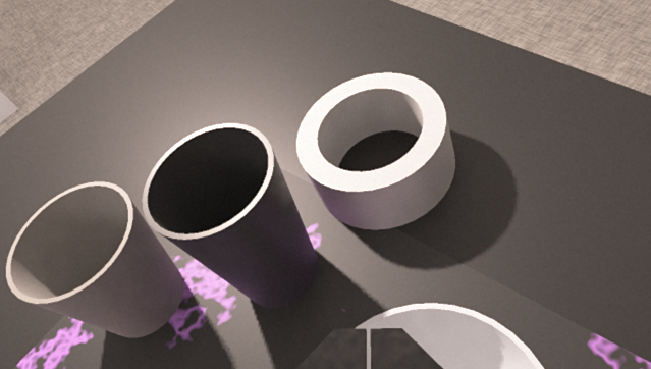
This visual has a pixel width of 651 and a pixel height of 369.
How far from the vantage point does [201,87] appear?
0.563 meters

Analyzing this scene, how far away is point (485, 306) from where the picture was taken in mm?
349

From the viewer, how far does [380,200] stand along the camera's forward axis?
0.376 m

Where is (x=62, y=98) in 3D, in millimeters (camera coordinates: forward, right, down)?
(623, -277, -91)

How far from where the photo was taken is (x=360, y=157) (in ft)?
1.474

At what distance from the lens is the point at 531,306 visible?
13.38 inches

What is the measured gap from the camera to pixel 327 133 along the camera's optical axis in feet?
1.398

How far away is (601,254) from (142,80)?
1.518ft

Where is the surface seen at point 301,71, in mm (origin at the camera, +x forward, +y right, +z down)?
(531, -22, -104)

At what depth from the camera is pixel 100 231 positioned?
41.8 cm

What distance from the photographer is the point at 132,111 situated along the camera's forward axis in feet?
1.877

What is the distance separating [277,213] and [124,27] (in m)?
1.949

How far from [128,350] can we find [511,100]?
1.096ft

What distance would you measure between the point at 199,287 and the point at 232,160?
0.370ft

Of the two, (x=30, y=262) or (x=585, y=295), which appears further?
(x=30, y=262)
